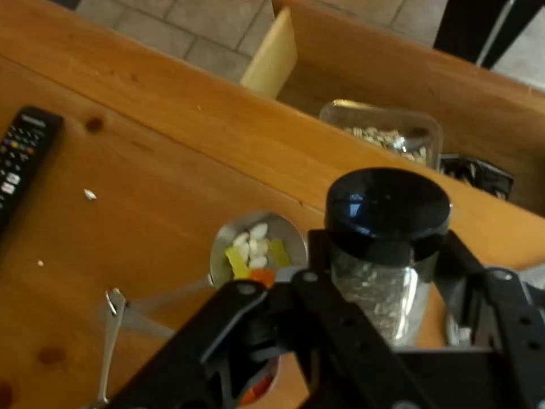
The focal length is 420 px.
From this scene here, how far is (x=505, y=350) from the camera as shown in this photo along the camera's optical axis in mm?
84

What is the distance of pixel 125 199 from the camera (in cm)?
42.0

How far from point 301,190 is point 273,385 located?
17.4 centimetres

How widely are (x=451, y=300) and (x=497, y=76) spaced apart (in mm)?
490

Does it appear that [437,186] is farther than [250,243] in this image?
No

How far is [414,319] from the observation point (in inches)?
5.82

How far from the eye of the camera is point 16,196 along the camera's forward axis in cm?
41.9

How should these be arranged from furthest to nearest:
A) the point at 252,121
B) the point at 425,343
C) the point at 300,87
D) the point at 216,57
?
the point at 216,57
the point at 300,87
the point at 252,121
the point at 425,343

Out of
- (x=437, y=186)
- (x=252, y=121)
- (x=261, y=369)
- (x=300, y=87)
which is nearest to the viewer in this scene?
(x=261, y=369)

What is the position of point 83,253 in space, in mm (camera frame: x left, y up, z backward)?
(179, -46, -413)

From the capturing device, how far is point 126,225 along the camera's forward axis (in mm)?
413

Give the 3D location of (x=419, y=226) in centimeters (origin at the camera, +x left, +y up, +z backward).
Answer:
(-4.6, -0.7, -12.8)

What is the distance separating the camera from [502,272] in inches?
4.86

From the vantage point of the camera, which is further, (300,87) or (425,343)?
(300,87)

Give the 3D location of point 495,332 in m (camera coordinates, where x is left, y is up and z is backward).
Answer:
(-0.051, -0.029, -0.092)

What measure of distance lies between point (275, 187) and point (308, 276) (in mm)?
274

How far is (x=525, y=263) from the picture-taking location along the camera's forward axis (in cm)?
34.4

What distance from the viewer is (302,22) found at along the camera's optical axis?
24.40 inches

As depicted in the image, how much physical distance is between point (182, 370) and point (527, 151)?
66.8 cm

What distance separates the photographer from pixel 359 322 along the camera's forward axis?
9.6 centimetres

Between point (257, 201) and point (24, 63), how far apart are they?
0.308 metres

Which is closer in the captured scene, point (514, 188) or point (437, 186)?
point (437, 186)

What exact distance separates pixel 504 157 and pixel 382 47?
256 millimetres
